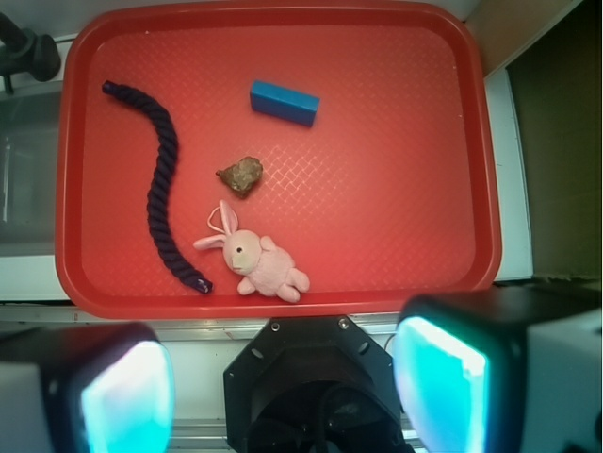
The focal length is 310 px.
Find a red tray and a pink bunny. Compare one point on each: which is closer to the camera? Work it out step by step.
Red tray: pixel (415, 142), depth ≈ 29.9 cm
Pink bunny: pixel (256, 265), depth ≈ 26.1 cm
Compare the depths: 26.1 < 29.9
Answer: pink bunny
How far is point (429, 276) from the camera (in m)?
0.291
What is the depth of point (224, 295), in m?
0.282
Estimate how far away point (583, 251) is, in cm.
24.5
